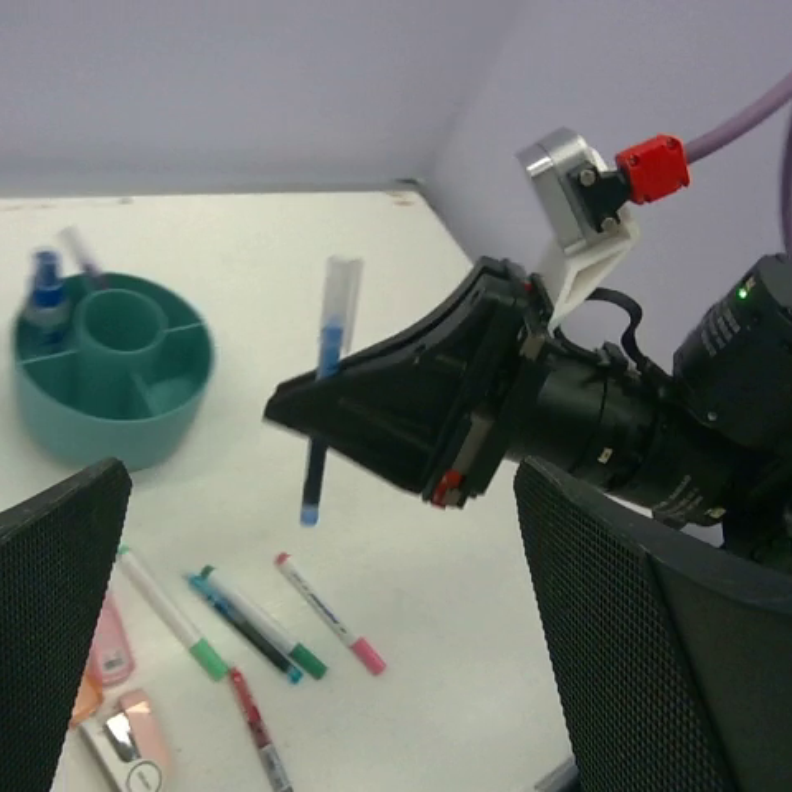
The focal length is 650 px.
Operator: Which side should I shove the teal organiser near [114, 391] from, left or right, so it slides out of the frame across the more distant side edge?
Robot: left
Operator: Does the right side of the frame lie nearer to the teal organiser near [114, 391] than the left side does?
Robot: no
